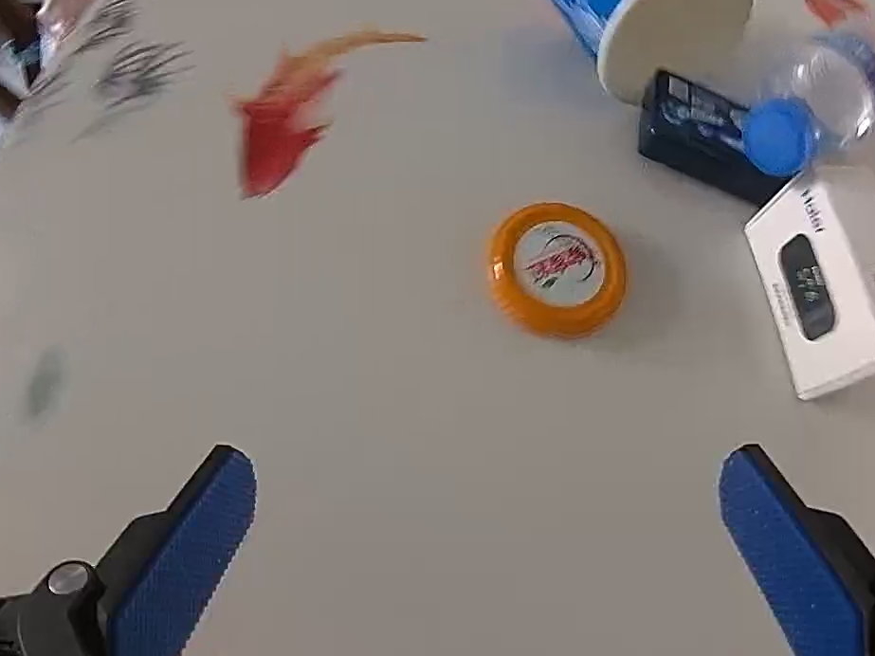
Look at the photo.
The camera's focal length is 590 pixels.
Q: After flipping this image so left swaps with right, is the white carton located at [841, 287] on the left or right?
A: Left
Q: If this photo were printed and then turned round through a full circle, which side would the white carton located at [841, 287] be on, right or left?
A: Right
